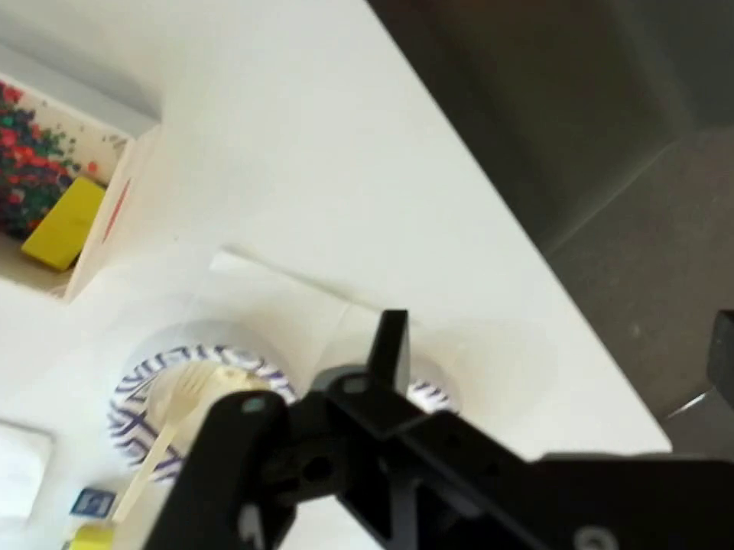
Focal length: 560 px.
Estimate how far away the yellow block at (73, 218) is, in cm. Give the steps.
Real size ≈ 7.0 cm
Edges: (41, 261), (99, 186)
Size in pixels = √((99 − 41)² + (261 − 186)²) = 95 px
Depth = focal length × real size / size in pixels = 560 × 7.0 / 95 = 41.3 cm
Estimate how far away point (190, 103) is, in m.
0.426
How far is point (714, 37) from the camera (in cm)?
81.0
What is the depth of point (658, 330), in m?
1.886
